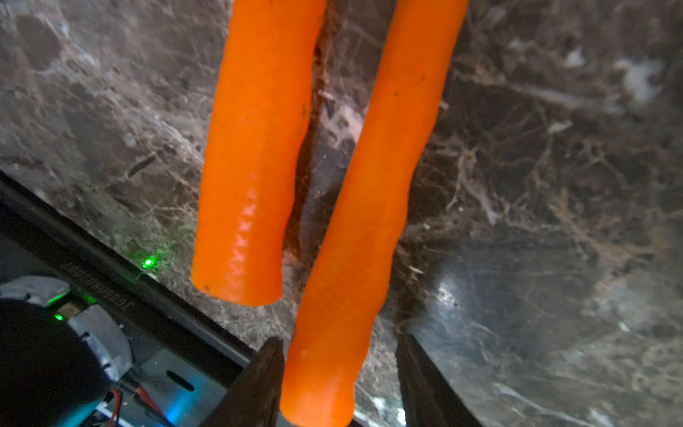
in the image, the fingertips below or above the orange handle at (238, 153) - Below
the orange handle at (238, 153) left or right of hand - Left
